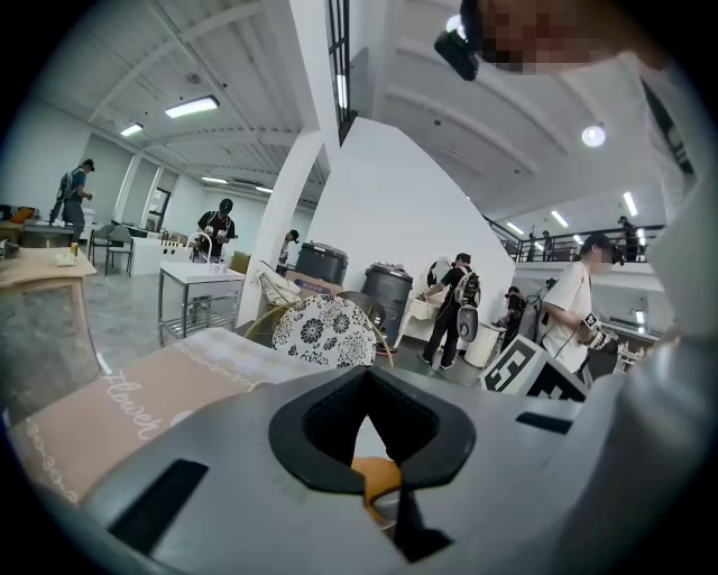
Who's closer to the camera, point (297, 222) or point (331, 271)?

Point (331, 271).

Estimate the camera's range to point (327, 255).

1.77 m.

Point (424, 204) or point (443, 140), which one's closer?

Point (424, 204).

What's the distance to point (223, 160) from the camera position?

2.85 m.

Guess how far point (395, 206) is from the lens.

2.47 m.

